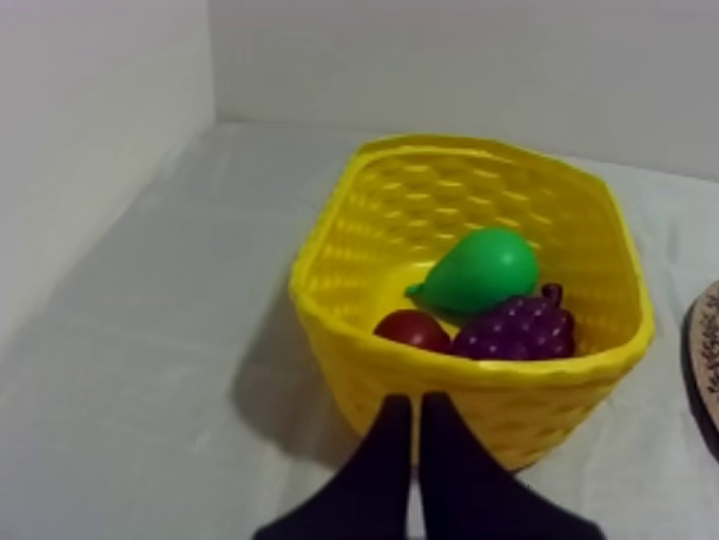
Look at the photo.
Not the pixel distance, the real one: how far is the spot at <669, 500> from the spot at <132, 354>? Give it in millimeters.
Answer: About 376 millimeters
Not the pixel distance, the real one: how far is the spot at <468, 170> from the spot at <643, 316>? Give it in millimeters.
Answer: About 206 millimeters
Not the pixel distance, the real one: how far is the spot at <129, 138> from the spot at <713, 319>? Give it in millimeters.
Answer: About 578 millimeters
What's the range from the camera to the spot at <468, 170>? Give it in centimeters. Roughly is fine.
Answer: About 41 centimeters
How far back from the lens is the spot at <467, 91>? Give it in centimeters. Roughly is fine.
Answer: About 63 centimeters
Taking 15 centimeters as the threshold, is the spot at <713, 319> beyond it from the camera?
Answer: Yes
